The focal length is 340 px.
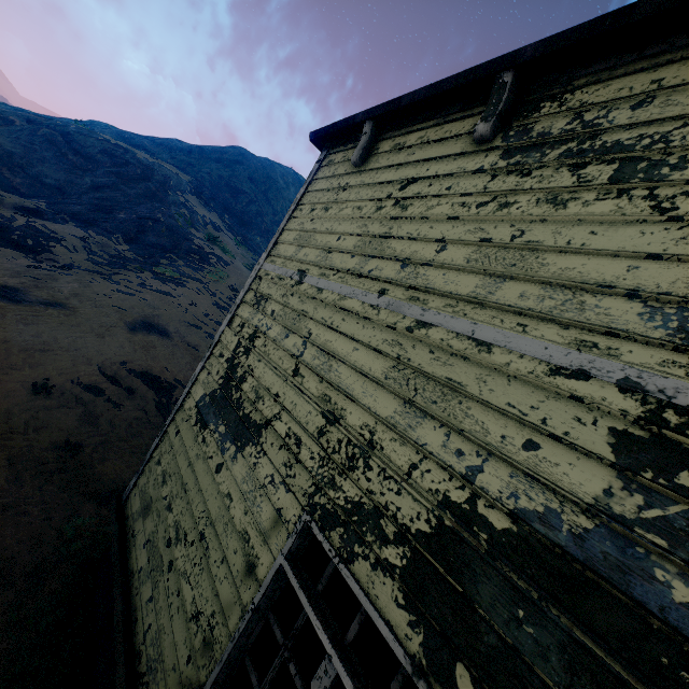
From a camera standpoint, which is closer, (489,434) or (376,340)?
(489,434)

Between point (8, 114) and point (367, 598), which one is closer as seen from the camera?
point (367, 598)

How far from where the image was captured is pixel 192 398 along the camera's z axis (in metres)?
4.84

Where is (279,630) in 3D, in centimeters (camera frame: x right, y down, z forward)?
(-44, 194, 234)

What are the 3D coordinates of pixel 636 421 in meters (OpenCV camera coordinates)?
(1.24, 0.33, 1.46)

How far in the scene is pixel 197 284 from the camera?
18453mm

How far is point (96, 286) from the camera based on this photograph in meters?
13.8

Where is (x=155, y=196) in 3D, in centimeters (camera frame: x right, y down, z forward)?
(-1409, -1104, 2569)

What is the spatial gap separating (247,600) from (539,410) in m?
2.46

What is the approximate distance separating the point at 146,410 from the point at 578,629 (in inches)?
412

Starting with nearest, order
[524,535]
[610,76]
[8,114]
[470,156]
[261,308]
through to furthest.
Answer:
[524,535]
[610,76]
[470,156]
[261,308]
[8,114]

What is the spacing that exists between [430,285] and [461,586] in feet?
6.10

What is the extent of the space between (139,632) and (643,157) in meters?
5.52

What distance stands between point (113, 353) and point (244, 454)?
9168 millimetres

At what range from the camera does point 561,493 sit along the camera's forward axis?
1.54 meters

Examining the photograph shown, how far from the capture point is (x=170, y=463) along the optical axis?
4.44 m

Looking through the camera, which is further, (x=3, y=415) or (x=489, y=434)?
(x=3, y=415)

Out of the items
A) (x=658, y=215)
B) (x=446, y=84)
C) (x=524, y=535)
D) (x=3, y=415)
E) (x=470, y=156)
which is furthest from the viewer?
(x=3, y=415)

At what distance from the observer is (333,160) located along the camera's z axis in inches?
190

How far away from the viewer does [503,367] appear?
1.95 meters

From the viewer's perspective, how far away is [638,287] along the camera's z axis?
165 cm

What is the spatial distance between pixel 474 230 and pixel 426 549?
82.9 inches

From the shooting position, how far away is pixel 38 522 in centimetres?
520
